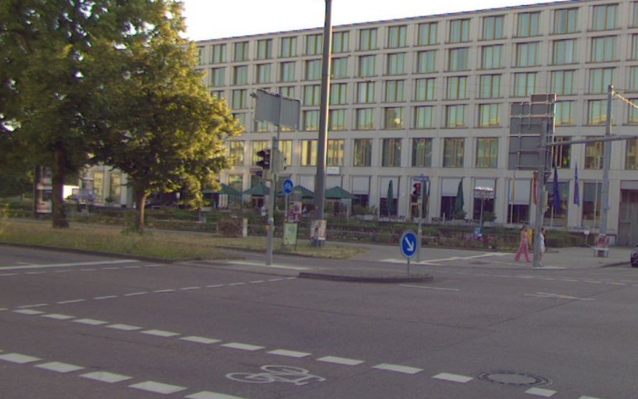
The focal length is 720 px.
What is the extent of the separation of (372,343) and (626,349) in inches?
122

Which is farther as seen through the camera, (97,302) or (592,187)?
(592,187)

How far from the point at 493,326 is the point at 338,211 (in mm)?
68691

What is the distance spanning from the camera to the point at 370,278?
16788mm

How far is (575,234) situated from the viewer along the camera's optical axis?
5464cm

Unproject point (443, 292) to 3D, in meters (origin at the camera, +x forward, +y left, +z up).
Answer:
(14.45, -2.57, -1.84)

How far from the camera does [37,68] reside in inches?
1402

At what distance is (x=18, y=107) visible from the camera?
1568 inches

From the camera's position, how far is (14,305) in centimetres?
1151

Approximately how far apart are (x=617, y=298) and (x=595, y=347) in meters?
6.49

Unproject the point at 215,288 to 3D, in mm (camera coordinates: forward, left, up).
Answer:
(14390, 2005, -1697)

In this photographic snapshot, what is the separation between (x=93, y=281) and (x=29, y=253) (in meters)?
7.65

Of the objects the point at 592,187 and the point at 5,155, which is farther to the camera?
the point at 592,187

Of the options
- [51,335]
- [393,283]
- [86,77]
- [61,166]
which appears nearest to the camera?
[51,335]

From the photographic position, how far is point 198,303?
1197cm

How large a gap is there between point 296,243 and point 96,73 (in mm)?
12066

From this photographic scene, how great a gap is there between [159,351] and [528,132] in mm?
25998

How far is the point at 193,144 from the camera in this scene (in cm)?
3317

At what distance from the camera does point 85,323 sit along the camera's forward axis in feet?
32.3

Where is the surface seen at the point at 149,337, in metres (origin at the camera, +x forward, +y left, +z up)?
(8.85, 2.03, -1.61)

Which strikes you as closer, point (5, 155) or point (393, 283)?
point (393, 283)

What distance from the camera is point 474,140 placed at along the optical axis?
73942mm

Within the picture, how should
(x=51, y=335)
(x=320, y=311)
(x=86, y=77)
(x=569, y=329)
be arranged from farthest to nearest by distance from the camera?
(x=86, y=77), (x=320, y=311), (x=569, y=329), (x=51, y=335)
